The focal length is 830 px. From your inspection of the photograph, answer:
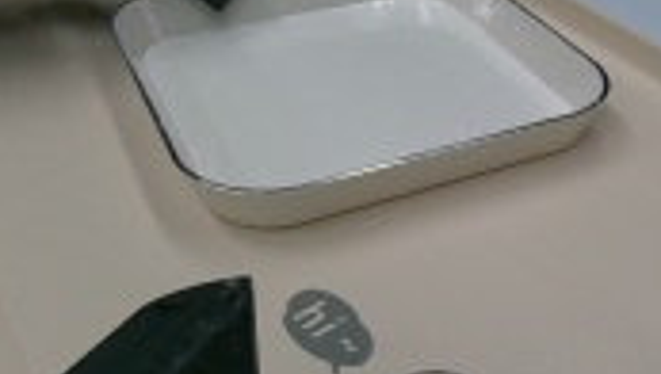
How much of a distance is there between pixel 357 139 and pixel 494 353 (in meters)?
0.11

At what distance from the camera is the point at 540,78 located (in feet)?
1.07

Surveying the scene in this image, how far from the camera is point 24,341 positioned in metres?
0.23

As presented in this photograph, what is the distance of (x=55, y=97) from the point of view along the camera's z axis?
13.04 inches

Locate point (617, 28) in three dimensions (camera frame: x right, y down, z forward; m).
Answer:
(0.119, -0.067, 0.338)

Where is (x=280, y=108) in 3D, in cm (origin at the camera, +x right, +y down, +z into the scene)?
(-1.7, -2.8, 31.8)

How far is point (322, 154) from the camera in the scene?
293 millimetres

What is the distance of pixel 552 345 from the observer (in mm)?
214

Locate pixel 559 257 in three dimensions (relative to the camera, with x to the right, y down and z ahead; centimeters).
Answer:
(6.9, 2.1, 24.2)

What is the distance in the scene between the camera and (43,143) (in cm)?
30.7

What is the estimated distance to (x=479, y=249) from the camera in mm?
247

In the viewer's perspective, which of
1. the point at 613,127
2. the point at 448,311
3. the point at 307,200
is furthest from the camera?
the point at 613,127

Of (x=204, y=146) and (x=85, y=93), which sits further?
(x=85, y=93)

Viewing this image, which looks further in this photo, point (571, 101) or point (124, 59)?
point (124, 59)

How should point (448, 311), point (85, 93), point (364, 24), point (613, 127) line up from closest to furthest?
point (448, 311), point (613, 127), point (85, 93), point (364, 24)

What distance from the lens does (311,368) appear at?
0.21m

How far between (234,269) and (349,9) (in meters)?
0.17

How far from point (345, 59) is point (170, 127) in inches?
3.06

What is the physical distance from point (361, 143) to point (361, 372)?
0.11 m

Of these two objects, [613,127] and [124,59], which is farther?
[124,59]

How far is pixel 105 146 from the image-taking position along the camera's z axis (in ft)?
1.00

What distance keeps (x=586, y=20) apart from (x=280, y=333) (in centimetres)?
20.8

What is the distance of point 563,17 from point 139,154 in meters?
0.19
